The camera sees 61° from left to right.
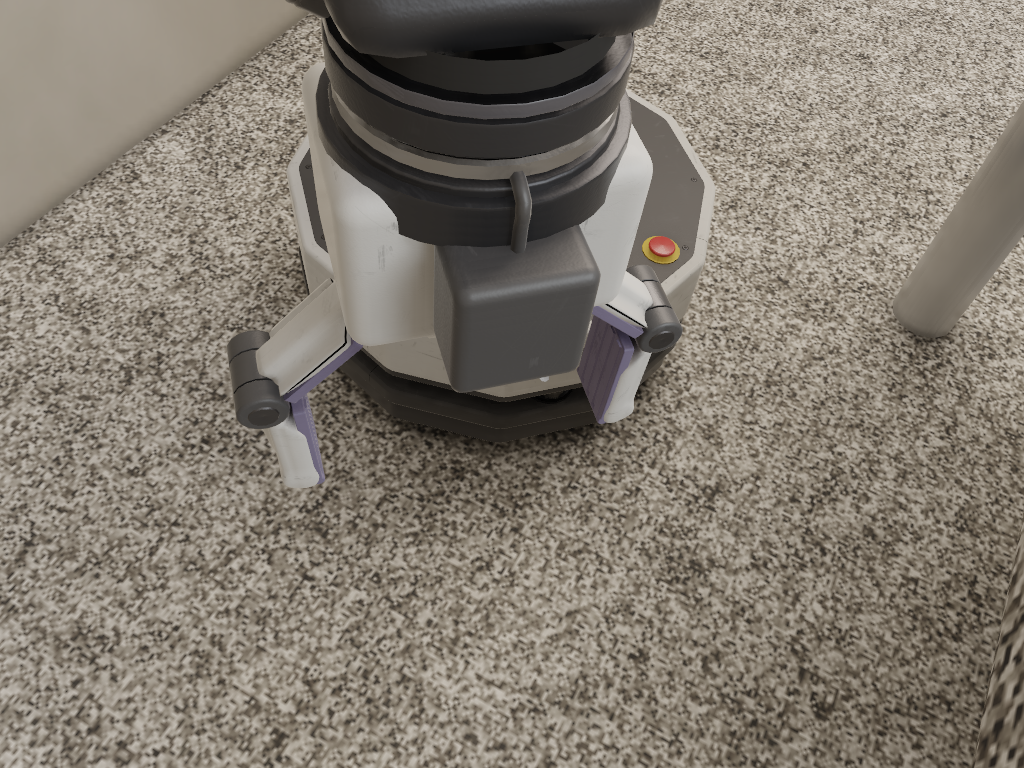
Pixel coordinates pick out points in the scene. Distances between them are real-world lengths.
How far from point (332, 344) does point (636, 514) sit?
3.139 feet

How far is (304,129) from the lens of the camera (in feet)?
5.088

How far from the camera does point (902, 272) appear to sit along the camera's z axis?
145.0 centimetres

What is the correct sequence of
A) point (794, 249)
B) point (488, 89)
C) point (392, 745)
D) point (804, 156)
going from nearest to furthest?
point (488, 89) → point (392, 745) → point (794, 249) → point (804, 156)

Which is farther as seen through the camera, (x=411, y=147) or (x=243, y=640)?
(x=243, y=640)

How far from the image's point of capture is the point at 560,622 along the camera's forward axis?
1052 mm

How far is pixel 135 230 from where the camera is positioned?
1.377 m

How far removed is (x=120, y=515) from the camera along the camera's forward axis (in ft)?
3.580

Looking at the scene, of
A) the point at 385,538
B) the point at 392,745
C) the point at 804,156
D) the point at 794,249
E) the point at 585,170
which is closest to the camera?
the point at 585,170

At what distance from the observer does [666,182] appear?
115.5 centimetres

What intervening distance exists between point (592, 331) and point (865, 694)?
91.7 centimetres

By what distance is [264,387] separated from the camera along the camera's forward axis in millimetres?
241

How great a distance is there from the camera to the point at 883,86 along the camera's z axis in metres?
1.761

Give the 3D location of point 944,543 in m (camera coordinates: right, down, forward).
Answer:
(0.578, 0.213, 1.155)

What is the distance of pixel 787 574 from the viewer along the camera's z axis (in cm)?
111.1

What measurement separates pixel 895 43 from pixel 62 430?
1776 mm

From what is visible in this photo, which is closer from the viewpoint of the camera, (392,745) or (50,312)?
(392,745)

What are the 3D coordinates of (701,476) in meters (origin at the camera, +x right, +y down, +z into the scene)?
(0.260, 0.127, 1.188)

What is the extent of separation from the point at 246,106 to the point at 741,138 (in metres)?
0.919

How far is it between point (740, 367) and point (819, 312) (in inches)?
7.43

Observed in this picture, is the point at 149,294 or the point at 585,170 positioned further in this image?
the point at 149,294

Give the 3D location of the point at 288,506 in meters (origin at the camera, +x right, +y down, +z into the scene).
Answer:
(-0.288, 0.158, 1.116)

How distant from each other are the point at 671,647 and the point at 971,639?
38.2 cm
